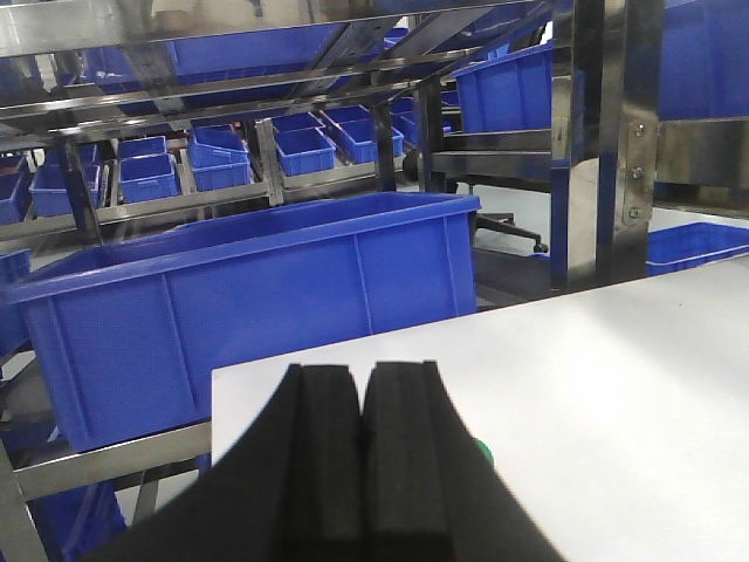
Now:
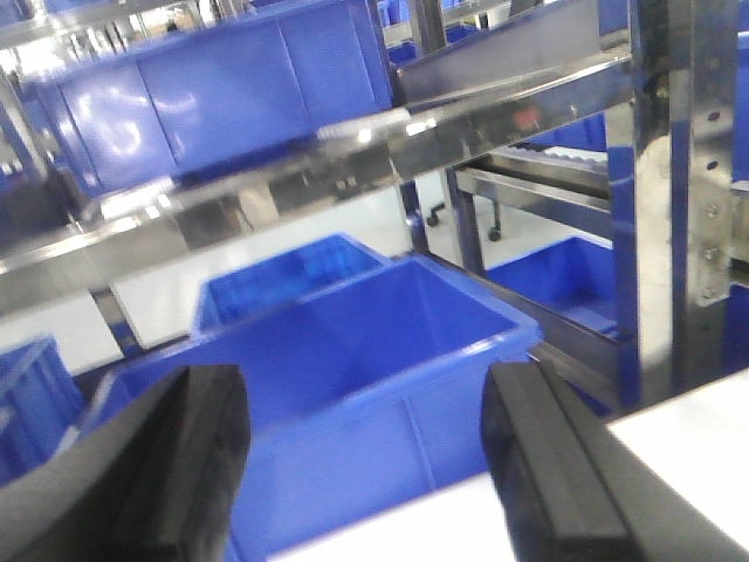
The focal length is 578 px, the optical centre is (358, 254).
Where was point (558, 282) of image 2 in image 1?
hidden
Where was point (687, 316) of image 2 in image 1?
[614, 236]
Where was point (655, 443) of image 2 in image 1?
[570, 311]
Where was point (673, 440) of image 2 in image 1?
[586, 310]
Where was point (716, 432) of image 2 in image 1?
[625, 307]
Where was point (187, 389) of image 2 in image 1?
on the gripper
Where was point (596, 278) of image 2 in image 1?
hidden
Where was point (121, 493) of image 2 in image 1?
on the gripper
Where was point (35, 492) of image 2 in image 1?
on the gripper
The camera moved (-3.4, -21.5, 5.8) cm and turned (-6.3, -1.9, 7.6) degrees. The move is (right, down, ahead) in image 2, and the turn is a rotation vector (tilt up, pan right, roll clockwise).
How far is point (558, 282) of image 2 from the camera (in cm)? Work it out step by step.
Match in image 1: hidden, so can't triangulate
Depth ≈ 176.9 cm
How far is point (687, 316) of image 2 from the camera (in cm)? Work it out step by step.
Match in image 1: (614, 236)
Lens distortion: small
Corrected for the turn = (614, 236) rotated by (6.3, 1.9, -7.6) degrees = (632, 135)
Shift in y = 135 − 316 = -181 px
Pixels from centre = 135 − 254 = -119 px
Depth = (focal length × move down − pixels from centre × move ahead) ÷ shift = (578 × (-21.5) − (-119) × 5.8) ÷ (-181) = (-12427 − (-690.2)) ÷ (-181) = -11736.8 ÷ (-181) = 64.8 cm
